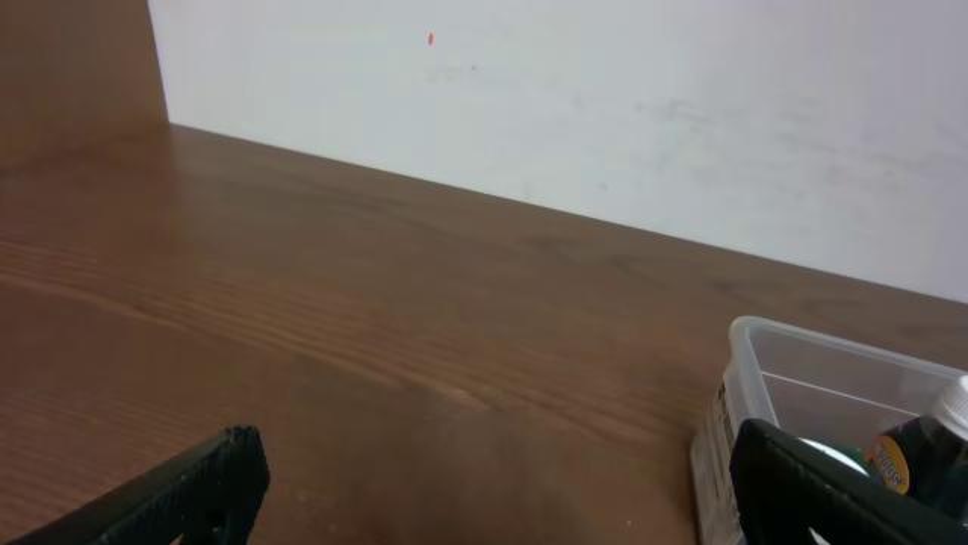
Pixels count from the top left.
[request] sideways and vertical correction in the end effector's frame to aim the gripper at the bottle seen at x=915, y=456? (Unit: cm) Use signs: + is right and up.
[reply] 21.0, -11.2
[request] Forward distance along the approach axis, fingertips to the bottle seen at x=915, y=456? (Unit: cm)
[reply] 10.4
